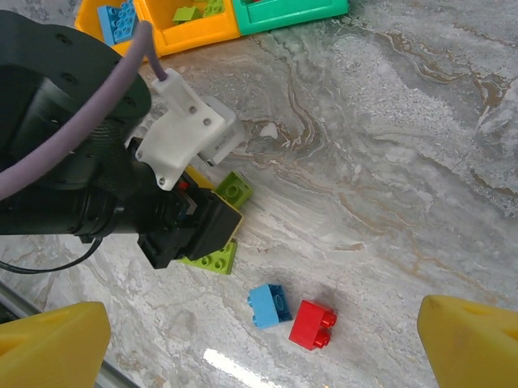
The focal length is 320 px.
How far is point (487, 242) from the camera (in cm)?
23.0
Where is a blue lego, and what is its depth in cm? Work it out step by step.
Location: (267, 299)
Edge pixels: (262, 286), (274, 325)
Size in pixels = sqrt((274 - 262)^2 + (325 - 286)^2) = 41 px
Real size: about 3.1 cm
Depth = focal length * real size / size in pixels = 320 * 3.1 / 41 = 24.2 cm
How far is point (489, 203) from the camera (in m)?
0.237
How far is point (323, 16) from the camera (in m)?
0.320
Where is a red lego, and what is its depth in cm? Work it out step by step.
Location: (316, 318)
Edge pixels: (305, 347), (321, 304)
Size in pixels = sqrt((321 - 305)^2 + (347 - 304)^2) = 46 px
Real size: about 3.3 cm
Depth = focal length * real size / size in pixels = 320 * 3.3 / 46 = 23.0 cm
